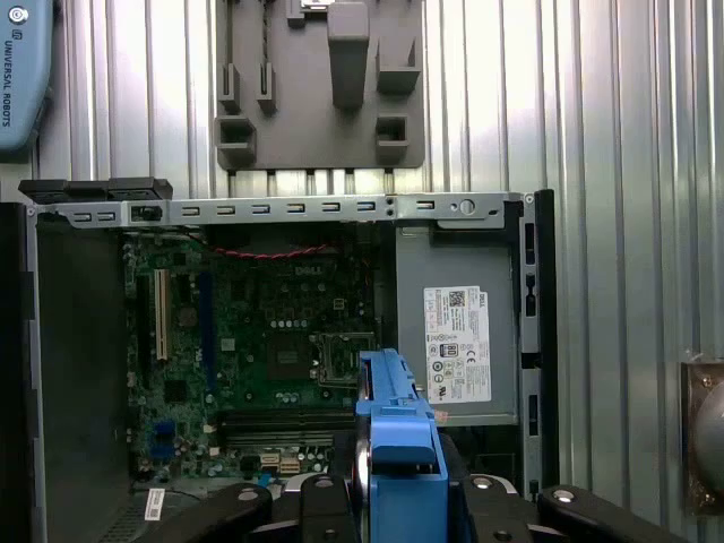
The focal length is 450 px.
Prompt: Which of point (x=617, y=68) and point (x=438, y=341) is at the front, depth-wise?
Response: The closer one is point (x=438, y=341).

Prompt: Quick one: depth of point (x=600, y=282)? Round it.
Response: Roughly 46 centimetres.

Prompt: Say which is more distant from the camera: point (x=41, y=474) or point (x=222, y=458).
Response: My answer is point (x=222, y=458).

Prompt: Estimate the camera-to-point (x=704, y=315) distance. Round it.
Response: It's about 46 centimetres away.

